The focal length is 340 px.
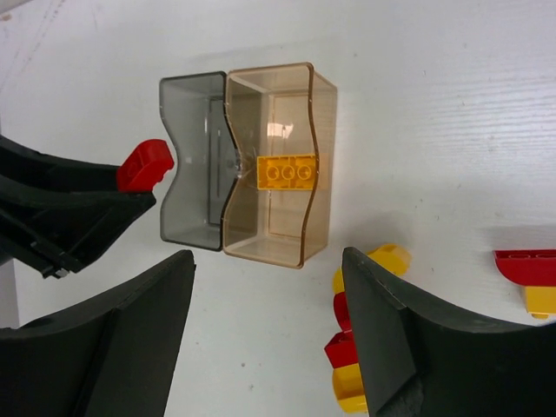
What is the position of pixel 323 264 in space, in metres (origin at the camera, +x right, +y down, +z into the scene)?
(0.043, 0.052, 0.335)

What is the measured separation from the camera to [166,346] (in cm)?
11.3

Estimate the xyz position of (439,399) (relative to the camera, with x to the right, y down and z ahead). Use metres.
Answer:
(0.031, 0.036, 0.065)

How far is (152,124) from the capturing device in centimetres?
42.9

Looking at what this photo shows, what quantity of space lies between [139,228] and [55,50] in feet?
1.015

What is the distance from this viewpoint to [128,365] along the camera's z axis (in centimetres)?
8.5

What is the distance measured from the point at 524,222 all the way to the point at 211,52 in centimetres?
33.7

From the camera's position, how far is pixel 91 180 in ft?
0.969

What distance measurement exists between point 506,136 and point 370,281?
0.219 m

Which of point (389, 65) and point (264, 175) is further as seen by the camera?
point (264, 175)

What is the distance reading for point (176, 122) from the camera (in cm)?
34.9

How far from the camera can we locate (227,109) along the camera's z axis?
29.5 centimetres

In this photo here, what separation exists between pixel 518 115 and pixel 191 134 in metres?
0.296

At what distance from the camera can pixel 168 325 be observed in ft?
0.378

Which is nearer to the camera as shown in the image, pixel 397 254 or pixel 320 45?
pixel 397 254

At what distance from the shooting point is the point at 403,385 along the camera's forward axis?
0.078 meters

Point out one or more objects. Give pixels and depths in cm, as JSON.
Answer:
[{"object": "grey bin", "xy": [187, 204], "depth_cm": 37.3}, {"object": "held red lego", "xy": [143, 166], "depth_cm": 28.4}, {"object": "amber bin", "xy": [278, 221], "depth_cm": 35.5}]

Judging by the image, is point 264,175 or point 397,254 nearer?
point 397,254
